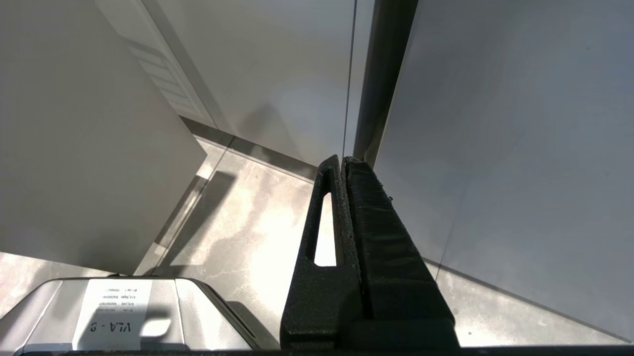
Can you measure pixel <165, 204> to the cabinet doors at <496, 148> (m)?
0.628 meters
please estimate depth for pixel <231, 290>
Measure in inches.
28.6 inches
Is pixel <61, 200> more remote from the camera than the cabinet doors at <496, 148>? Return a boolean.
True
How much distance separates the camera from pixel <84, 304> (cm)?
47.9 centimeters
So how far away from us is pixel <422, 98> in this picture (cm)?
27.4 centimeters
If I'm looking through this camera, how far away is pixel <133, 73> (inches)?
18.6 inches
